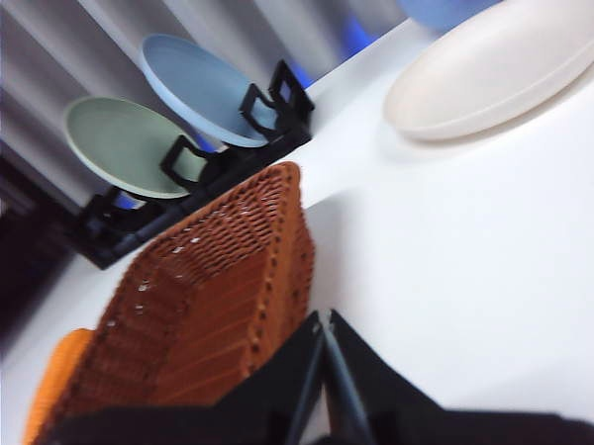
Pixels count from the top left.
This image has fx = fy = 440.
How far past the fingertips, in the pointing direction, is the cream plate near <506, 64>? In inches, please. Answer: About 12.5 inches
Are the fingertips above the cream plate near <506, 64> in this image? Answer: No
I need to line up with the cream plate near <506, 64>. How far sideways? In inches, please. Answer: Right: 6.3 inches
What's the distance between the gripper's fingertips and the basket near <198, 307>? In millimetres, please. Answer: About 304 millimetres
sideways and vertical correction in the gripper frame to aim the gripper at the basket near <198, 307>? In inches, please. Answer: Left: 4.5 inches, then down: 5.3 inches
